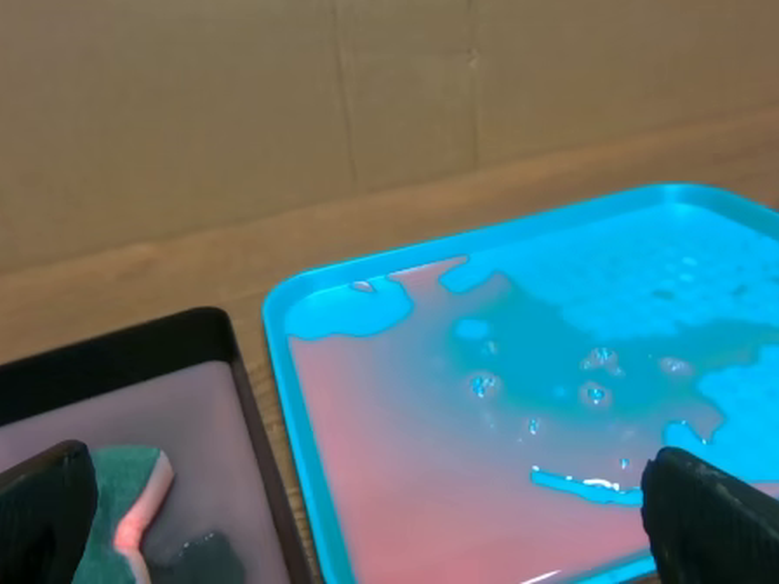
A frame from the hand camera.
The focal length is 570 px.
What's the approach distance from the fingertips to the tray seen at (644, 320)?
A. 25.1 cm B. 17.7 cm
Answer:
A. 25.1 cm
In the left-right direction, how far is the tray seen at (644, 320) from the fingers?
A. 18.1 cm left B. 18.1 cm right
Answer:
B. 18.1 cm right
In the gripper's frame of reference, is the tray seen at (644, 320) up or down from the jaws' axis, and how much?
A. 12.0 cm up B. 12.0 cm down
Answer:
B. 12.0 cm down
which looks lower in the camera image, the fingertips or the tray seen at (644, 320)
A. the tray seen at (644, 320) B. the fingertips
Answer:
B. the fingertips
